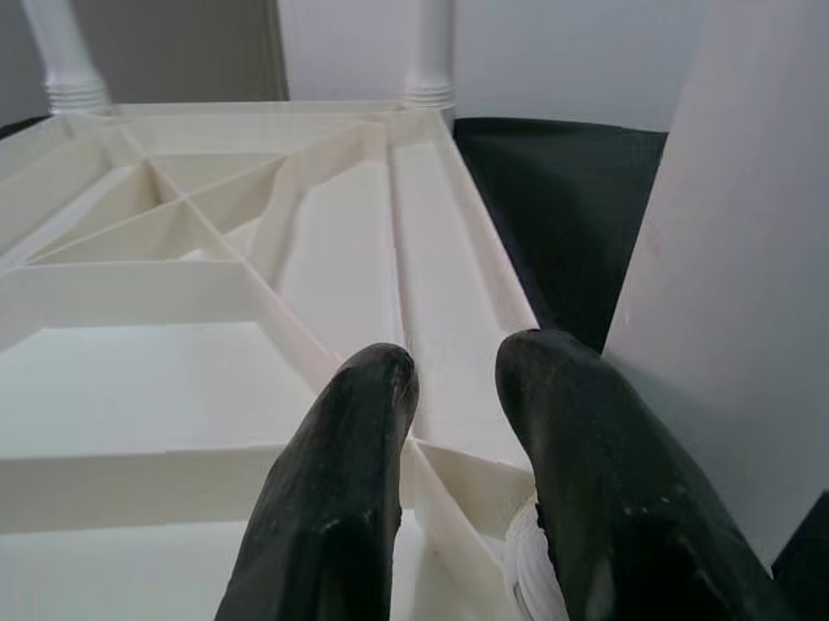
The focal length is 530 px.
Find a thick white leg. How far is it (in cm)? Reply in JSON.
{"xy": [430, 89], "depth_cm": 48.5}
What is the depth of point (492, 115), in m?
0.51
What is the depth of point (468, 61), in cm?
49.8
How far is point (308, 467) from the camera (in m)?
0.07
